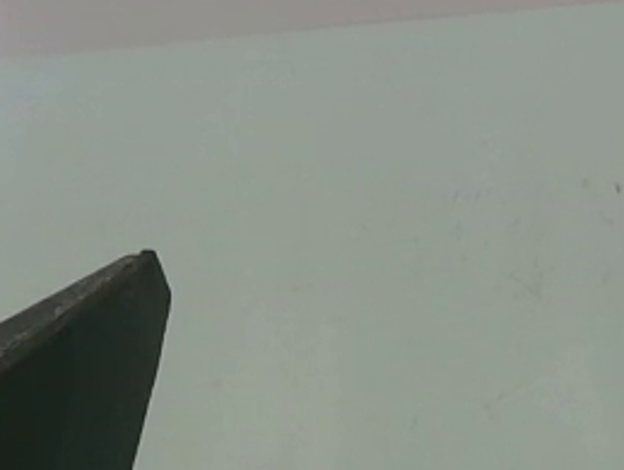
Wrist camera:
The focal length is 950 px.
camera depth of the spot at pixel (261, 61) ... 77.3 centimetres.
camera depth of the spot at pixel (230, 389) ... 53.8 centimetres.
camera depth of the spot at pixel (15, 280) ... 64.7 centimetres.
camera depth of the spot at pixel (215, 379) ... 54.5 centimetres.
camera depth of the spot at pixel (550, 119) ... 63.6 centimetres.
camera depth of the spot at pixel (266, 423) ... 51.6 centimetres.
